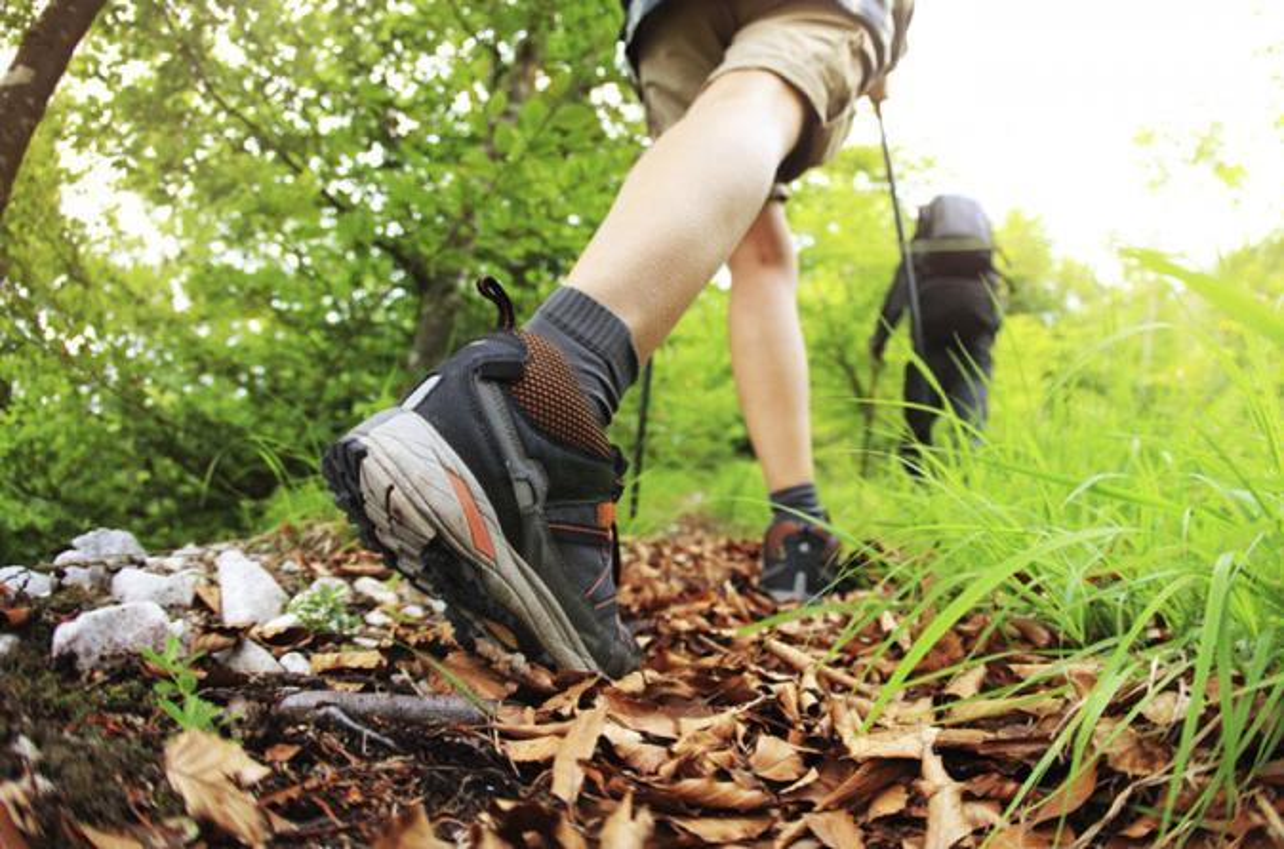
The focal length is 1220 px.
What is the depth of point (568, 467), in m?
0.900
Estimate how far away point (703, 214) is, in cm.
94.6
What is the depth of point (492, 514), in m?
0.851
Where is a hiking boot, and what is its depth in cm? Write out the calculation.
Location: (498, 499)
Edge pixels: (433, 374), (608, 674)
Size in pixels = √((608 - 433)² + (674 - 374)²) = 347 px
Real size ≈ 24.8 cm
Depth = focal length · real size / size in pixels = 1220 · 24.8 / 347 = 87.2 cm
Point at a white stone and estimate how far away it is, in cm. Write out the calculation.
Location: (111, 632)
Edge pixels: (54, 648), (168, 619)
Size in pixels = √((168 - 54)² + (648 - 619)²) = 118 px
Real size ≈ 7.8 cm
Depth = focal length · real size / size in pixels = 1220 · 7.8 / 118 = 80.6 cm
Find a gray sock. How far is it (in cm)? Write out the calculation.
Location: (589, 345)
Edge pixels: (555, 292), (621, 396)
Size in pixels = √((621 - 555)² + (396 - 292)²) = 123 px
Real size ≈ 9.4 cm
Depth = focal length · real size / size in pixels = 1220 · 9.4 / 123 = 93.2 cm
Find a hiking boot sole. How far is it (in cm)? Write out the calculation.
Location: (446, 535)
Edge pixels: (349, 433), (591, 671)
Size in pixels = √((591 - 349)² + (671 - 433)²) = 339 px
Real size ≈ 23.3 cm
Depth = focal length · real size / size in pixels = 1220 · 23.3 / 339 = 83.9 cm
